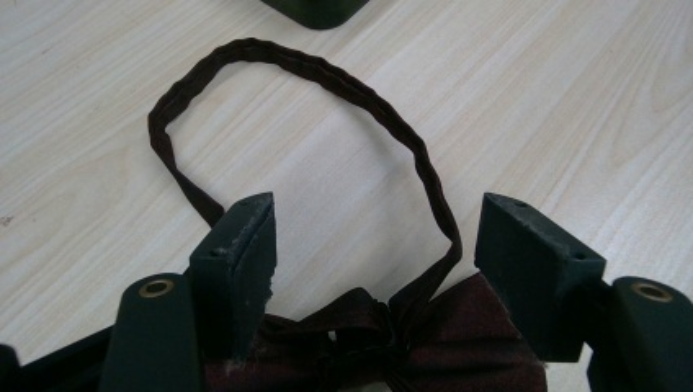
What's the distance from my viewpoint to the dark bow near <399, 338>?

11.0 cm

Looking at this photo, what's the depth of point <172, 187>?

16.4 cm

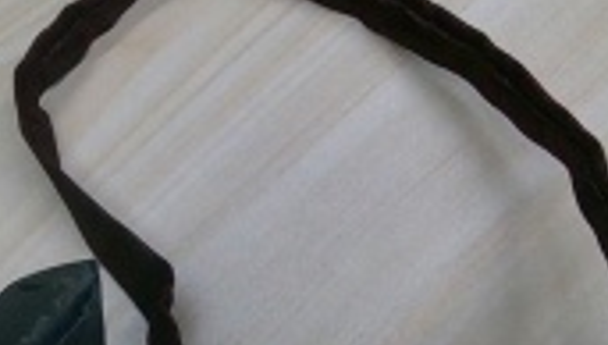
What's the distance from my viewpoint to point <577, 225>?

16.7 cm

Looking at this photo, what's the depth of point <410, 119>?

18.2 cm

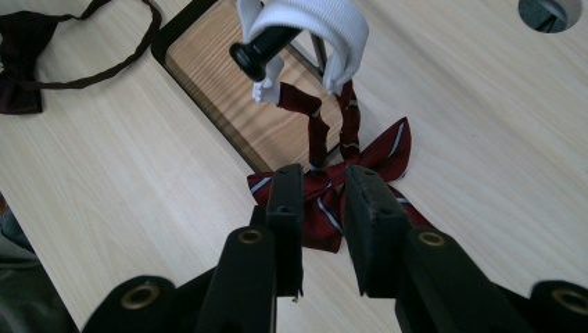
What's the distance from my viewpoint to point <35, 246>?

30.4 cm

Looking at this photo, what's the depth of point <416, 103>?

26.6 cm

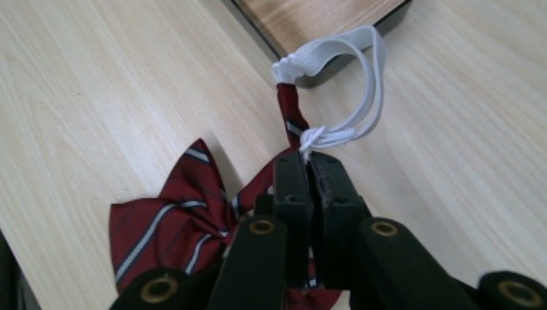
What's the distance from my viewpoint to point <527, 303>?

5.2 cm

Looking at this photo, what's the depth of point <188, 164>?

20.5 cm

